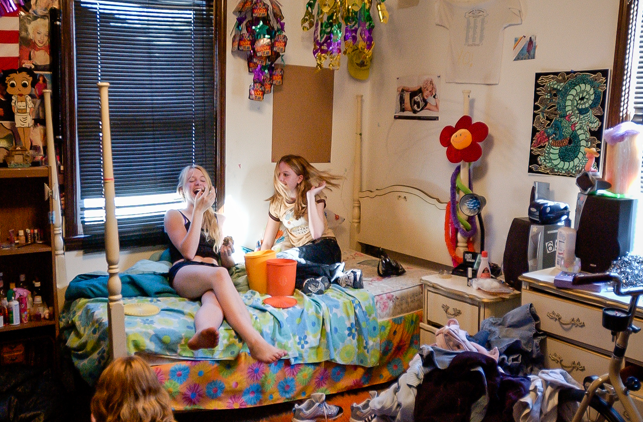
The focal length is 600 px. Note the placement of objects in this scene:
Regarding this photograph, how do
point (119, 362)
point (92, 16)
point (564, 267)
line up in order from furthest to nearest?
point (92, 16), point (564, 267), point (119, 362)

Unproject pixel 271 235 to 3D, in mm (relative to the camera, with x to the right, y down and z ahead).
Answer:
(-319, 155, 3790)

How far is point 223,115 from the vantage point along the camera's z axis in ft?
12.5

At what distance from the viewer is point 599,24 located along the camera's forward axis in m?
2.92

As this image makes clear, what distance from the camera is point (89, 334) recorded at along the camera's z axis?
109 inches

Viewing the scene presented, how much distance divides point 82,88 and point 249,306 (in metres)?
1.56

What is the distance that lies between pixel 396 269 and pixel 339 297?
604 mm

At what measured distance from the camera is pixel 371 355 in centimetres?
326

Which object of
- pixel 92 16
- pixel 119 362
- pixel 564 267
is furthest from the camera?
pixel 92 16

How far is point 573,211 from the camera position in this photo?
3094 mm

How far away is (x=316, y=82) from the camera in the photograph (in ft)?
13.7

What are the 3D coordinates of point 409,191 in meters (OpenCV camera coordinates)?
(0.58, -0.13, 3.96)

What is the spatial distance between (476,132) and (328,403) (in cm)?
169

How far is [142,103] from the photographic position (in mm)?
3527

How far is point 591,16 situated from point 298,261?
1938mm

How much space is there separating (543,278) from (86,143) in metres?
2.51

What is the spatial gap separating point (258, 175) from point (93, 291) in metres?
1.42

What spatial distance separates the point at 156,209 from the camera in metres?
3.65

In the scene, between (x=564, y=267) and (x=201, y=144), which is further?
(x=201, y=144)

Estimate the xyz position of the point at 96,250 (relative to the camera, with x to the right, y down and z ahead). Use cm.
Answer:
(-133, 23, 344)

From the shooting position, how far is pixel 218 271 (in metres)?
3.01

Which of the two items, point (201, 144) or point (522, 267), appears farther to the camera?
point (201, 144)

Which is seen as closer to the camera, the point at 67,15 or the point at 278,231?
the point at 67,15
